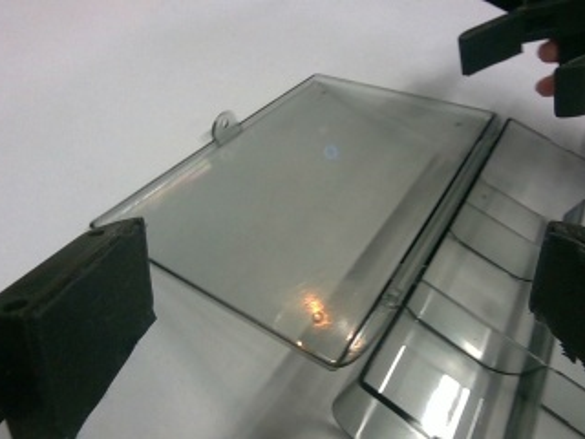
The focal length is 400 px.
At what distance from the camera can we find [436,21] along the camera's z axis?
391 millimetres

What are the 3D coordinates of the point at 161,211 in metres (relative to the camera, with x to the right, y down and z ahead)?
(-0.063, -0.004, 0.193)

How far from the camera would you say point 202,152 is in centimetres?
22.1

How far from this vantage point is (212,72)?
0.27 m

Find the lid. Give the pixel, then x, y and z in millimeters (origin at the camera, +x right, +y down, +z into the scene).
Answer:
[319,200], at (15, -10, 216)

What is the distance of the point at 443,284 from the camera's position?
0.640 feet

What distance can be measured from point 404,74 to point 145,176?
22.2 cm

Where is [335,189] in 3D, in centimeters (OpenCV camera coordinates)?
(2.4, -1.7, 22.4)

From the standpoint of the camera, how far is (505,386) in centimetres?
16.8

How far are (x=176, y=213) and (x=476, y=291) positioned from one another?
15.3 cm

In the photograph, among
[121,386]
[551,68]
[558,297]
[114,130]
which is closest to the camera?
[558,297]

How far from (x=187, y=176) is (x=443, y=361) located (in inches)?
5.99

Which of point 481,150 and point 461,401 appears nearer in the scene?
point 461,401

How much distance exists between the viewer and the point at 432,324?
18.0cm

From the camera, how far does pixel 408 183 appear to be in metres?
0.24

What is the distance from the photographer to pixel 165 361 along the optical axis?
0.15 meters

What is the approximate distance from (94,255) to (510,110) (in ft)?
1.10

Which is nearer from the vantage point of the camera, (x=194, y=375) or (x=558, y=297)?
(x=558, y=297)
